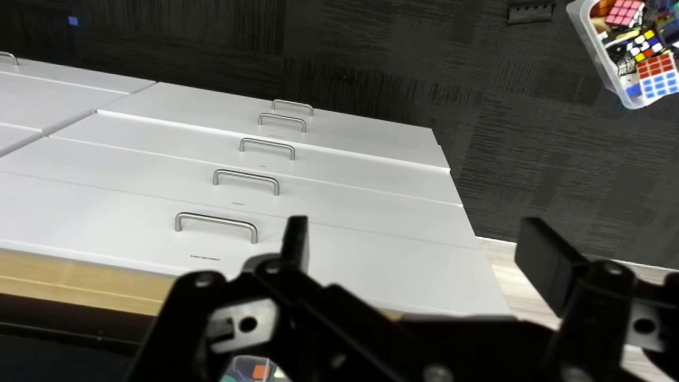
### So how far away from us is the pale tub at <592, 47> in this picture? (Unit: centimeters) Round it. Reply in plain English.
Close to 100 centimeters.

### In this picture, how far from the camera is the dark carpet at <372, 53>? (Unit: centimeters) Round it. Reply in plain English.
It's roughly 112 centimeters from the lens.

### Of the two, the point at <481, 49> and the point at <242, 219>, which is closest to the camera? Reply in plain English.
Going with the point at <242, 219>.

